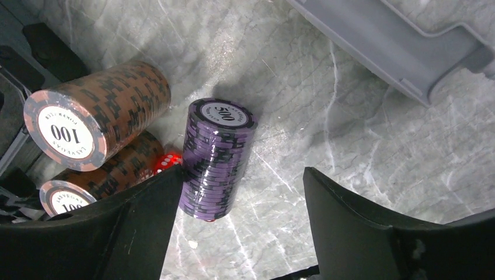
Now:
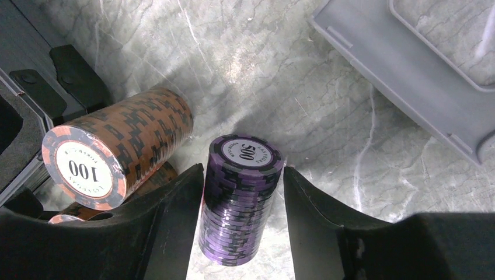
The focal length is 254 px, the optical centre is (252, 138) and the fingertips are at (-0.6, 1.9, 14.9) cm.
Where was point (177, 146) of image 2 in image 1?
[156, 114]
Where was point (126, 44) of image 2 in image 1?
[98, 20]
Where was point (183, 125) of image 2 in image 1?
[160, 93]
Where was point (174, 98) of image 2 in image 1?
[149, 69]
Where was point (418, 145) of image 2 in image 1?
[378, 95]
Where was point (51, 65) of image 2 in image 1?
[24, 41]
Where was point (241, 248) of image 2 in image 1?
[218, 207]
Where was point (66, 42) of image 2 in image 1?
[38, 21]
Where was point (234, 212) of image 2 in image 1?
[212, 173]
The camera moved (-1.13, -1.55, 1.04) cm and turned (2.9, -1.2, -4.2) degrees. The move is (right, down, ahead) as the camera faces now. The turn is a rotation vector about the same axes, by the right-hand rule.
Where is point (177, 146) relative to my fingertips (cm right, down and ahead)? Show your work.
In image 1: (156, 114)
Lens distortion: small
With the camera's turn undone = (156, 114) rotated by (-2.9, 1.2, 4.2) degrees = (164, 120)
Disparity in y = 120 - 146 = -26 px
Pixels from centre = 120 - 138 = -18 px
Depth = (focal length * move down - pixels from centre * move ahead) / disparity = (254 * (-1.55) - (-18) * 1.04) / (-26) = (-393.7 - (-18.72)) / (-26) = -374.98 / (-26) = 14.4 cm
Right of the camera = (x - centre x) * depth / focal length = (177 - 252) * 14.4 / 254 = -4.3 cm
Down from the camera = (y - centre y) * depth / focal length = (146 - 138) * 14.4 / 254 = 0.5 cm
From the fingertips = (right, down, depth) - fingertips = (-4.3, 0.5, 14.4) - (-0.6, 1.9, 14.9) = (-3.7, -1.4, -0.5) cm
Between the fingers? maybe
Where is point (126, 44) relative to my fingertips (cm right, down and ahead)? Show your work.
In image 1: (98, 20)
Lens distortion: small
With the camera's turn undone = (98, 20) rotated by (-2.9, 1.2, 4.2) degrees = (117, 26)
Disparity in y = 26 - 44 = -18 px
Pixels from centre = 26 - 138 = -112 px
Depth = (focal length * move down - pixels from centre * move ahead) / disparity = (254 * (-1.55) - (-112) * 1.04) / (-18) = (-393.7 - (-116.48)) / (-18) = -277.22 / (-18) = 15.4 cm
Right of the camera = (x - centre x) * depth / focal length = (126 - 252) * 15.4 / 254 = -7.6 cm
Down from the camera = (y - centre y) * depth / focal length = (44 - 138) * 15.4 / 254 = -5.7 cm
From the fingertips = (right, down, depth) - fingertips = (-7.6, -5.7, 15.4) - (-0.6, 1.9, 14.9) = (-7.0, -7.6, 0.5) cm
Between the fingers? no
